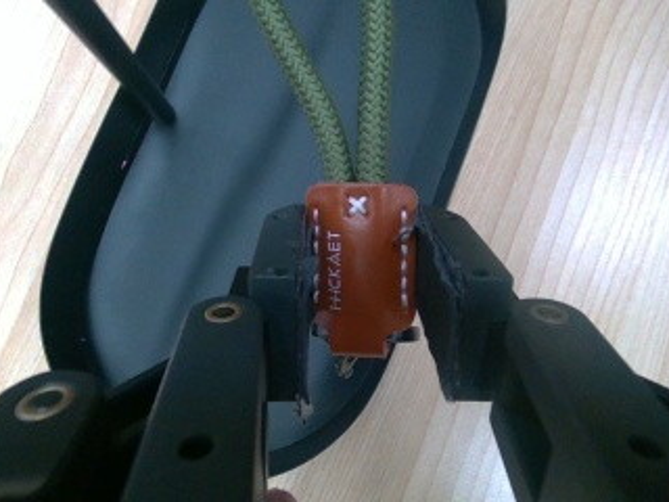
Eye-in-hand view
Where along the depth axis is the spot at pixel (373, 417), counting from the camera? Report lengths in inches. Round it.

9 in

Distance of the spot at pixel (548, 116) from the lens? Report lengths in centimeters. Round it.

24 cm

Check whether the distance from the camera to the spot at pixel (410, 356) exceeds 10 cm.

yes

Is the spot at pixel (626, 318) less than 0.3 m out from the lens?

yes

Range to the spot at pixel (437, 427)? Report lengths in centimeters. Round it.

22 cm

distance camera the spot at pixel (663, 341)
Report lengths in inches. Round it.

9 in

